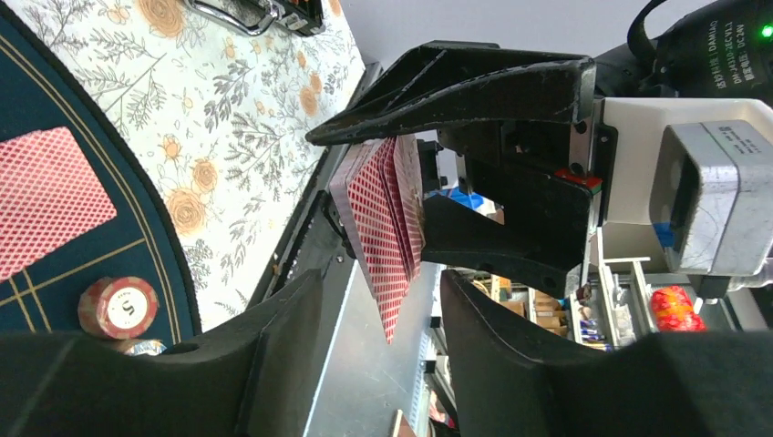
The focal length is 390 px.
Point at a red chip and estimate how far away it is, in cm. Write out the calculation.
Pixel: (119, 300)
Edges: (118, 279), (118, 339)
Size in the image = 339 - 279 = 60 px
Actual size: about 3.8 cm
Depth = focal length * actual size / size in the image = 390 * 3.8 / 60 = 24.7 cm
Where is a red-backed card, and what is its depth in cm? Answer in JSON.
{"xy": [55, 200], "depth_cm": 23.6}
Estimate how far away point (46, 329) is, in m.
0.23
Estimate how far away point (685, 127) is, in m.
0.14
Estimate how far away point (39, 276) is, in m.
0.23
